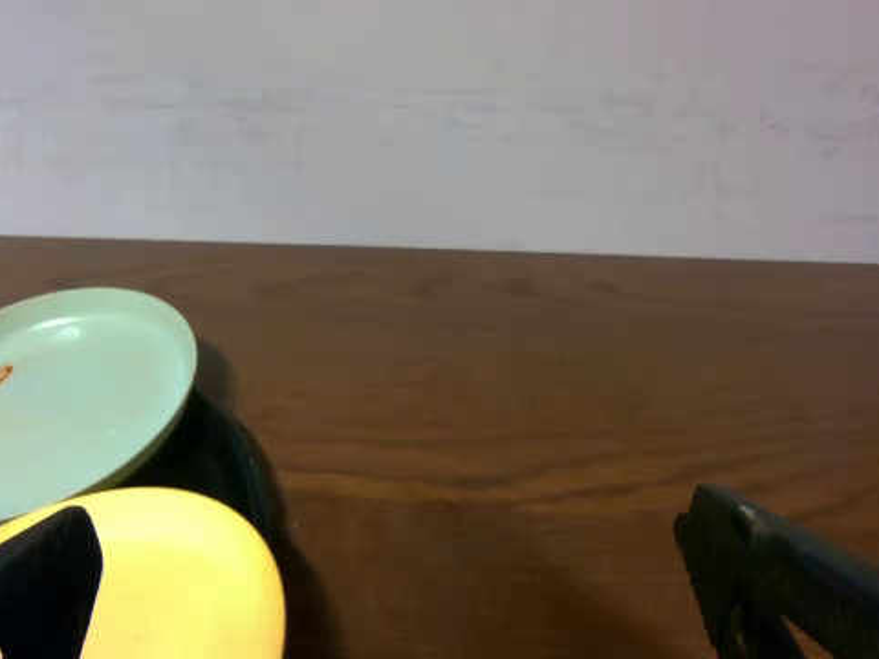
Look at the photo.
Q1. would 60 centimetres of forward travel leave the gripper short of the back mint plate at (32, 396)
A) Yes B) No
A1. B

Q2. Determine if the yellow plate at (189, 568) is positioned left of the end effector.
A) No B) Yes
A2. B

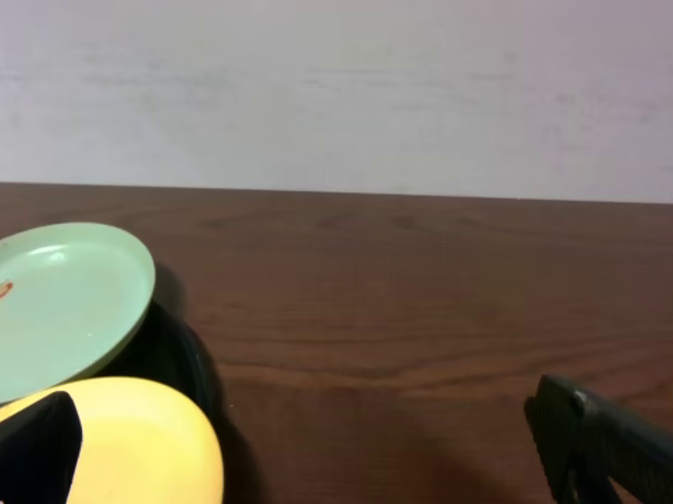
Q3. would 10 centimetres of forward travel leave the gripper short of the round tray at (190, 360)
A) Yes B) No
A3. A

Q4. Determine if the back mint plate at (27, 312) is positioned left of the end effector.
A) No B) Yes
A4. B

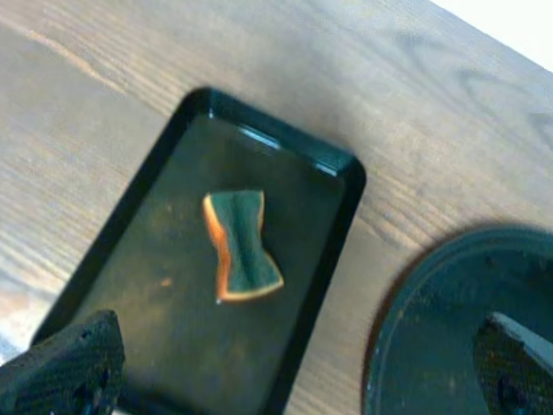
Q5. would 14 centimetres of forward travel leave the gripper short of the orange-and-green sponge at (240, 247)
A) Yes B) No
A5. A

Q6. Determine if the orange-and-green sponge at (240, 247) is positioned left of the end effector.
A) Yes B) No
A6. A

